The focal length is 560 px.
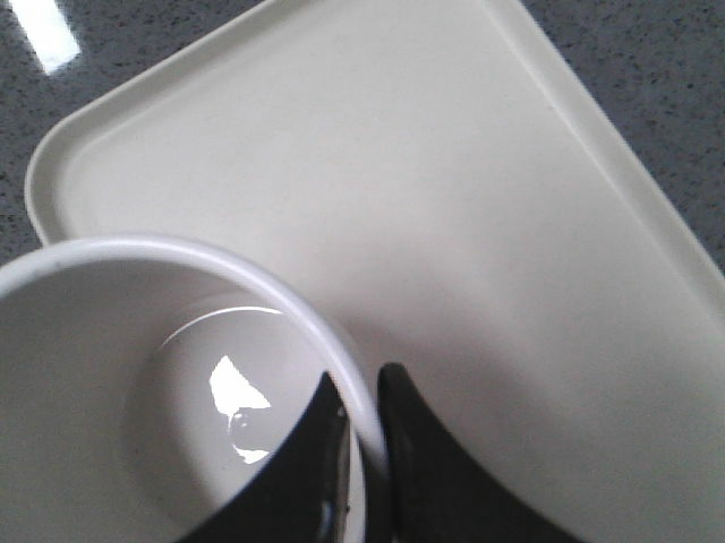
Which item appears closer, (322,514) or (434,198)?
(322,514)

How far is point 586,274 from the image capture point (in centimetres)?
22.6

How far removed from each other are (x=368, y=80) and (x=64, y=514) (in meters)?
0.19

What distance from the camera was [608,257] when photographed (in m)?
0.23

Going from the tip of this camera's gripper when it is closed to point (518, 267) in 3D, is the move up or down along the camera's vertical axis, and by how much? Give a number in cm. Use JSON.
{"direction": "up", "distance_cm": 2.8}

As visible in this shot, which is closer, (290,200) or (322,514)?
(322,514)

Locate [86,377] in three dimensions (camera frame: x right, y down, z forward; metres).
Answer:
(-0.072, 0.032, 0.150)

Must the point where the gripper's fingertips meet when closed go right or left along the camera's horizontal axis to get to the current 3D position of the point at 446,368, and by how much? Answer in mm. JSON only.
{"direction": "right", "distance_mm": 32}

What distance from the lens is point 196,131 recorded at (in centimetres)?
24.7

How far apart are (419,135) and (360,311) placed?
80 millimetres

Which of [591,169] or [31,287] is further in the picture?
[591,169]

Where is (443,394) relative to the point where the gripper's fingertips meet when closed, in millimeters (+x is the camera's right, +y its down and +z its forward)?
(30, 22, 105)

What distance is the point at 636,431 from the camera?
215mm

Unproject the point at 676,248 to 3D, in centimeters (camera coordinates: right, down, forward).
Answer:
(12.5, -0.4, 22.2)

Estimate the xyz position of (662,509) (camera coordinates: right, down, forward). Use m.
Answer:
(0.113, 0.094, 0.209)

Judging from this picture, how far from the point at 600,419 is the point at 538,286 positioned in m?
0.06

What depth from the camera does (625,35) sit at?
24.3cm

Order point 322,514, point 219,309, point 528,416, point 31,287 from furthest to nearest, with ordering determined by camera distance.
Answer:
point 528,416 → point 219,309 → point 31,287 → point 322,514

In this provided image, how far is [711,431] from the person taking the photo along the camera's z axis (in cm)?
21.3

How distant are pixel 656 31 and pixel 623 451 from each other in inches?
6.95

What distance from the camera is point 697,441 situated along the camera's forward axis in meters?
0.21

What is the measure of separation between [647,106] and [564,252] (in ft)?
0.24

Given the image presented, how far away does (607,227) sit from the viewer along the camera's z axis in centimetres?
22.8

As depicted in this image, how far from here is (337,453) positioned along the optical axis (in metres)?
0.08

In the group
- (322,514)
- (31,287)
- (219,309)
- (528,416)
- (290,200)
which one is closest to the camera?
(322,514)

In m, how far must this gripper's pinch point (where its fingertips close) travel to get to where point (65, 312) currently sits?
0.07

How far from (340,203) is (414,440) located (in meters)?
0.16
